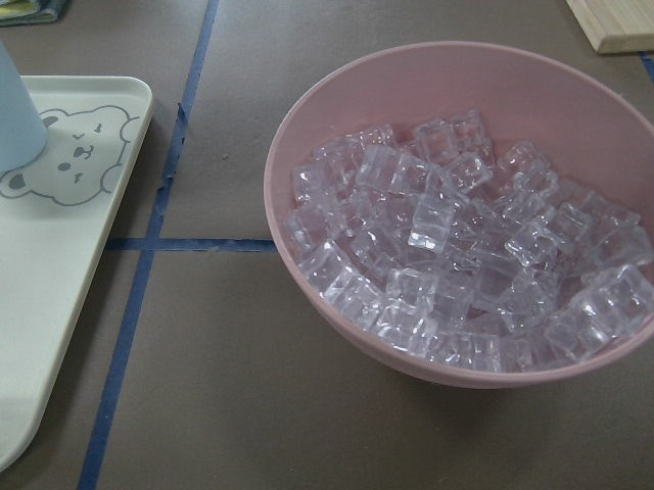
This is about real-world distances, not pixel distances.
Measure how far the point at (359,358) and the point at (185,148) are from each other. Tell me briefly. Best guess: 21.6 cm.
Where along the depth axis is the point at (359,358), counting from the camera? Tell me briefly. Approximately 28.3 cm.
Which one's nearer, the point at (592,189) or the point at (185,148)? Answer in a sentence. The point at (592,189) is nearer.
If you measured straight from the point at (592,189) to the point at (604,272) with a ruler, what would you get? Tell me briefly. About 6.8 cm, straight-line.
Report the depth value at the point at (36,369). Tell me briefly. 28.2 cm or so.
